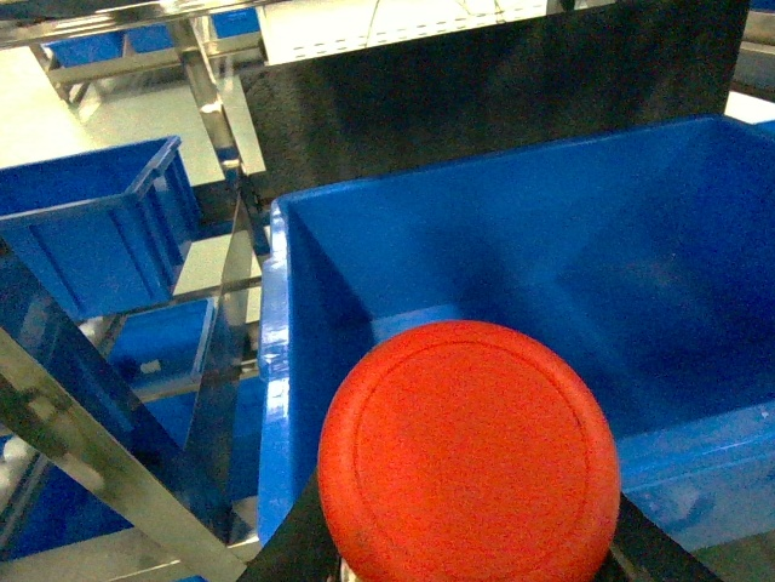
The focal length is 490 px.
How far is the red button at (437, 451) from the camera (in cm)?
6.8
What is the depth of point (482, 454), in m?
0.07
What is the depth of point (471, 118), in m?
0.47
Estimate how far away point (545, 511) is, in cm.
6.0
